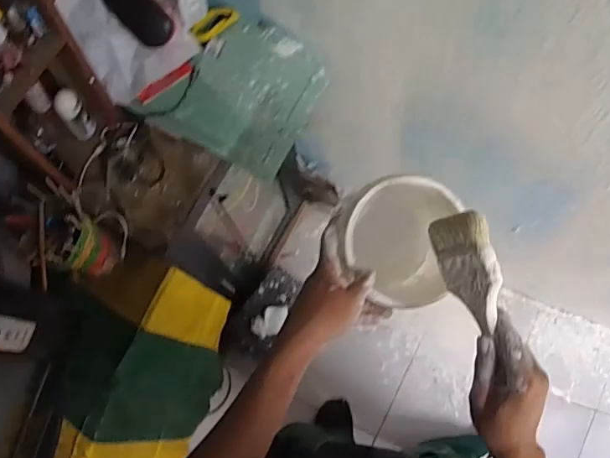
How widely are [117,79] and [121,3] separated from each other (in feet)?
0.405

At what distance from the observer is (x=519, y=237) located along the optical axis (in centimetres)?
108.3

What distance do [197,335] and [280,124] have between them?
0.440 metres

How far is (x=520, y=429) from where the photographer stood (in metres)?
0.409

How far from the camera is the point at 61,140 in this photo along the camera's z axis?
768mm

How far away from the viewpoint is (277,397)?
0.443 meters

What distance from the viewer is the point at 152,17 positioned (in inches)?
29.55

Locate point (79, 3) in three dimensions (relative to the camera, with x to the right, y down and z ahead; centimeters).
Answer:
(-39.2, -34.5, 74.0)

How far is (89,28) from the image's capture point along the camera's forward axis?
75.4cm

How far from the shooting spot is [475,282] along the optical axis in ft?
1.410

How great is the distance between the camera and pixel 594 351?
1343mm

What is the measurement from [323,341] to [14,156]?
646 millimetres

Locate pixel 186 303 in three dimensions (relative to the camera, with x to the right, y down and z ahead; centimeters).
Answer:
(-20.5, 12.9, 86.3)

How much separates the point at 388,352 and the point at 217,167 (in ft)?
2.777

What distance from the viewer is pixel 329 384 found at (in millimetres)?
1371

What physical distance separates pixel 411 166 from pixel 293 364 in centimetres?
65.1

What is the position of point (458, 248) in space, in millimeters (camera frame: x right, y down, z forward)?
(133, 19, 439)

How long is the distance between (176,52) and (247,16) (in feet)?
0.437
